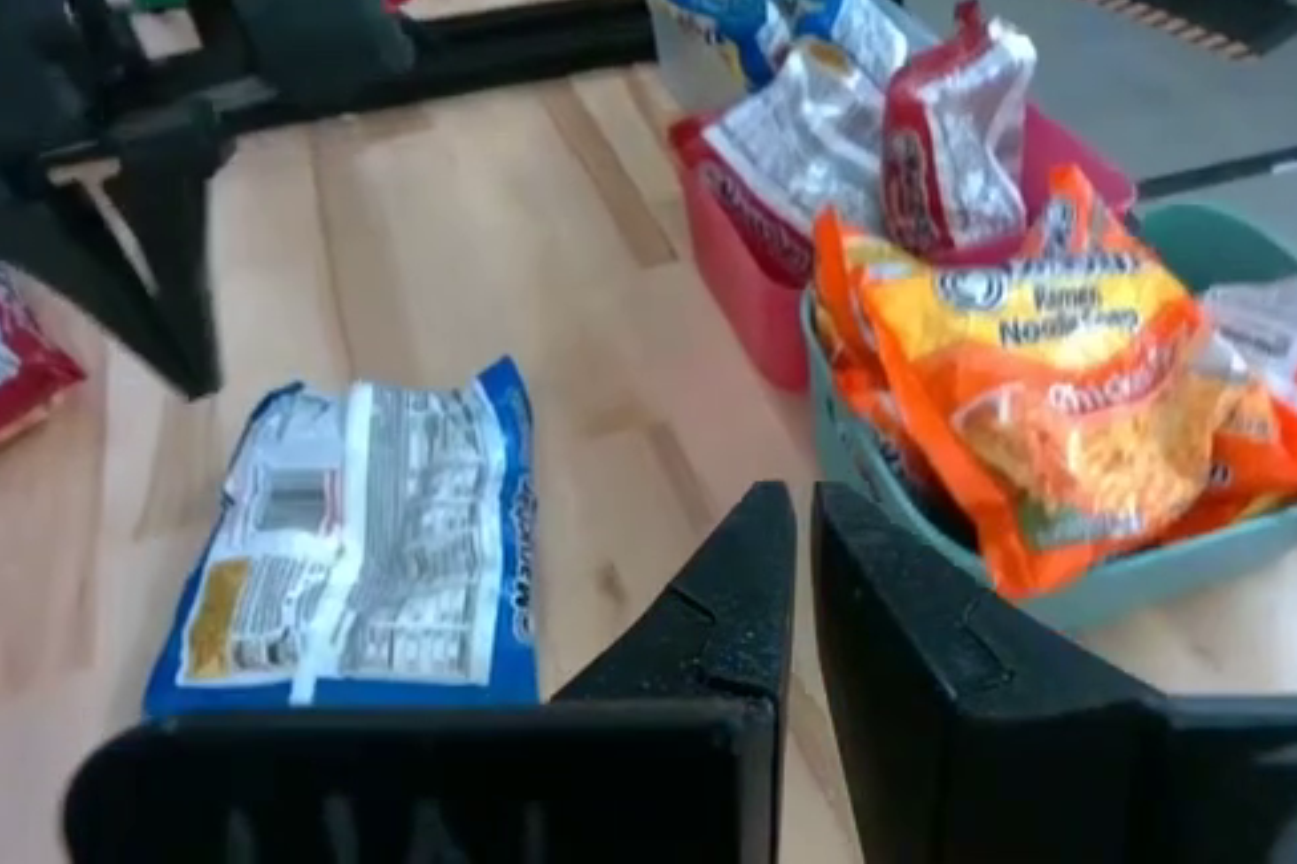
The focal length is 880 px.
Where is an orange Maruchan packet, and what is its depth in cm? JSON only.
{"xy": [1064, 400], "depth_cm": 27.2}
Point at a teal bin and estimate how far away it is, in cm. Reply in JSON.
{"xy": [1215, 251], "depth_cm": 35.6}
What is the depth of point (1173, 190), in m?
2.01
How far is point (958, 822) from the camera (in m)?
0.06
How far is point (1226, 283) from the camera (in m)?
0.35
